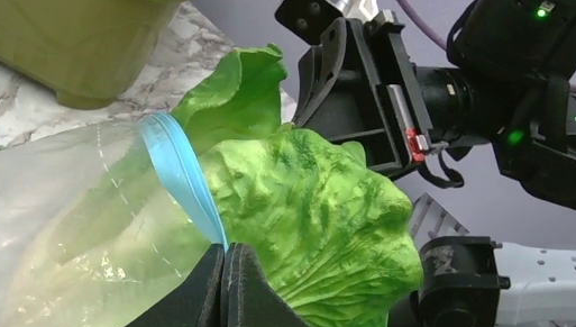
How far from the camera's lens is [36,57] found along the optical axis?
1.468 feet

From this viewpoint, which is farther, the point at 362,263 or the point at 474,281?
the point at 474,281

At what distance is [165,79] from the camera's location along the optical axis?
618 mm

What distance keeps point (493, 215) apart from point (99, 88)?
59.2cm

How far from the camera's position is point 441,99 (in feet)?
1.043

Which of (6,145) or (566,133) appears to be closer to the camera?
(566,133)

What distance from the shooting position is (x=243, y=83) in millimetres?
200

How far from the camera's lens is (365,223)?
0.646 feet

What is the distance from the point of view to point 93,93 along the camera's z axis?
0.483m

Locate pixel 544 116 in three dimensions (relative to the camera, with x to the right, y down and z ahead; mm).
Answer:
(167, -30, 333)

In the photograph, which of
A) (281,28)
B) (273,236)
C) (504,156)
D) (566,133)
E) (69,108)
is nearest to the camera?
(273,236)

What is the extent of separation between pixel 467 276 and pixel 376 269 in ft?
0.902

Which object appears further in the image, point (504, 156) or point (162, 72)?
point (162, 72)

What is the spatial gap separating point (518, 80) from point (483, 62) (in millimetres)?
27

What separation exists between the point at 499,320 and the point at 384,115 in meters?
0.269

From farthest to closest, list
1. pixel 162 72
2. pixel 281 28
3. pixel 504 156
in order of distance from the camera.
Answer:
pixel 281 28 → pixel 162 72 → pixel 504 156

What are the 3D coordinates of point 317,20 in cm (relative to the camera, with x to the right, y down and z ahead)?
(1.9, -9.9, 34.8)

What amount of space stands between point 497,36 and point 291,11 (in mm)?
136

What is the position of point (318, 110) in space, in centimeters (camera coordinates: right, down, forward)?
(1.7, -3.0, 28.2)

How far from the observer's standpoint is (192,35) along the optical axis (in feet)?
2.379

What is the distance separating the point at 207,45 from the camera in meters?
0.731

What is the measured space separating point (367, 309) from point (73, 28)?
0.360 metres

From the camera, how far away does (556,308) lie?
435mm
